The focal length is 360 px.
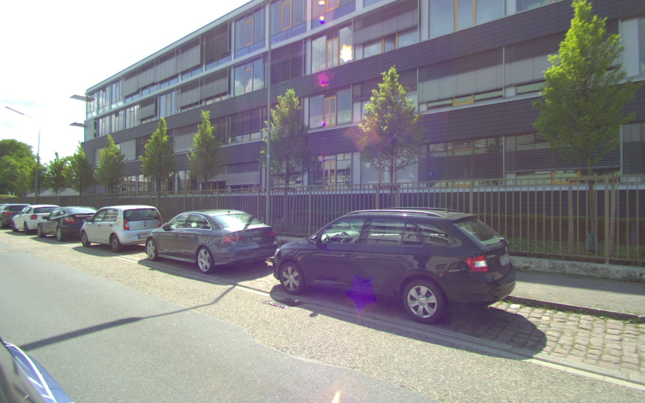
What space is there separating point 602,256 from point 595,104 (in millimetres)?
3332

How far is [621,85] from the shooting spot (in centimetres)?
804

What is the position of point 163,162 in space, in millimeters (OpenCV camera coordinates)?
(-8883, -2148, 19941)

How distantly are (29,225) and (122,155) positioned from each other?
859 cm

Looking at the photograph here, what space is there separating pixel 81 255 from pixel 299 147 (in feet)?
25.7

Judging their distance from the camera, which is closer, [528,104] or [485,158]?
[528,104]

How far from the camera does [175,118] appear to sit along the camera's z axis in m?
32.7

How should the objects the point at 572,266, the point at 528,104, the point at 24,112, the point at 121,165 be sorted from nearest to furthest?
the point at 572,266
the point at 528,104
the point at 121,165
the point at 24,112

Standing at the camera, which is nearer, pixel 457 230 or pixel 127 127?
pixel 457 230

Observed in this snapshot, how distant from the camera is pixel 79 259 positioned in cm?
932

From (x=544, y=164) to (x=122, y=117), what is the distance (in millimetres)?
42142

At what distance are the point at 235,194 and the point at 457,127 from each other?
1058cm

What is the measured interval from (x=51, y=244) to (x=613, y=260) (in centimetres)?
1601

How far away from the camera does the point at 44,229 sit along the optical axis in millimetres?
16072

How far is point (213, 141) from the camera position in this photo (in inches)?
708

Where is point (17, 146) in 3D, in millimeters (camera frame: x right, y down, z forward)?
(-66987, -11683, 78114)

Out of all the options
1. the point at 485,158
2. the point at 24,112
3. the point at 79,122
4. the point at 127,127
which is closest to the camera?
the point at 485,158

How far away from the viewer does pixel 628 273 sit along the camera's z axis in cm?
648

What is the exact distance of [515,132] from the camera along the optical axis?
1539 cm

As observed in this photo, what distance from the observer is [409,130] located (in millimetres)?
10292

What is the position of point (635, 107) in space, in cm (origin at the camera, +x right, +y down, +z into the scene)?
(712, -209, 808)

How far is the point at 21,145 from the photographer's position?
259 feet

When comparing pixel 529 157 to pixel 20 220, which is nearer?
pixel 529 157
